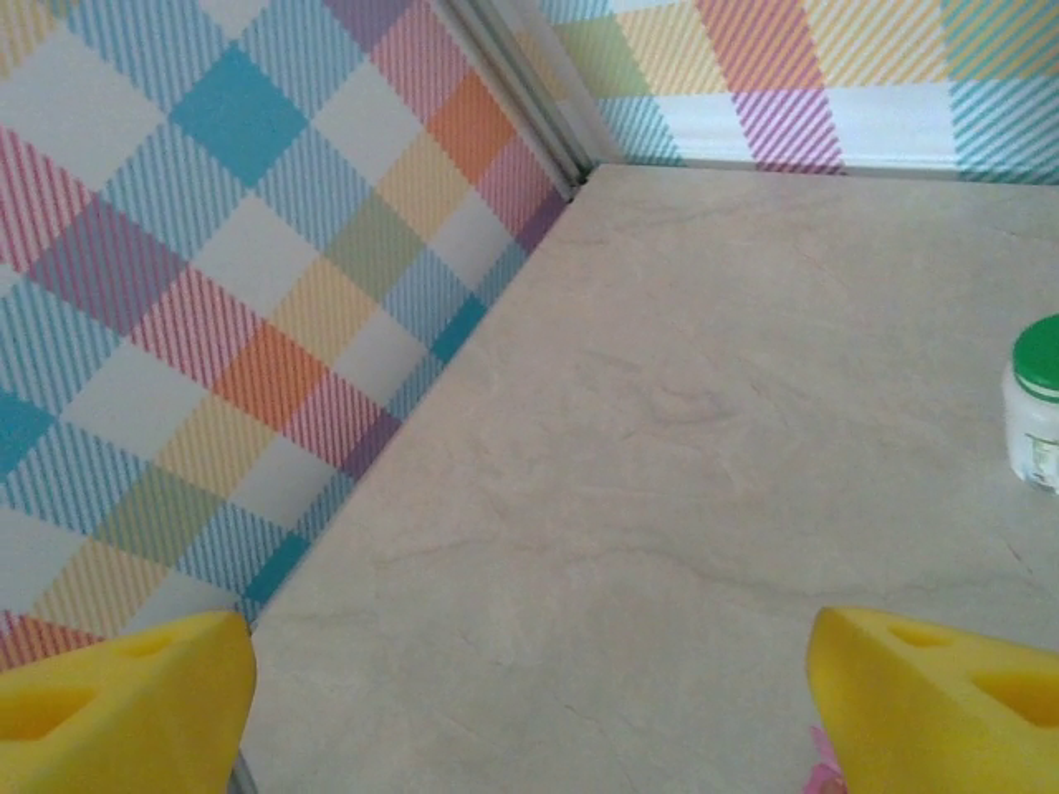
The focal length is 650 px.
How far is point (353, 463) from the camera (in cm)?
75.7
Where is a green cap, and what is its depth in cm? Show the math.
Position in the image: (1041, 354)
Opposite edges: (1035, 323), (1035, 397)
Span in the image = 397 - 323 = 74 px
Physical span ≈ 3.4 cm
Distance from the camera = focal length × physical span / span in the image = 650 × 3.4 / 74 = 29.9 cm
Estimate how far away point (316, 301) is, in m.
0.671
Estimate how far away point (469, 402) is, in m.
0.659
